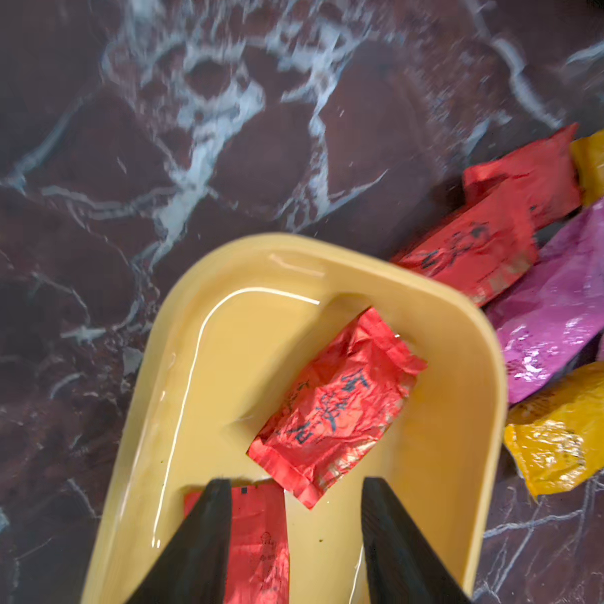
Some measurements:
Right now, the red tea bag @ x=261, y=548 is 10.6 cm from the gripper tips.
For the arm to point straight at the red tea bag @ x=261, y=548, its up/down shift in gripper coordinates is 9.7 cm down.
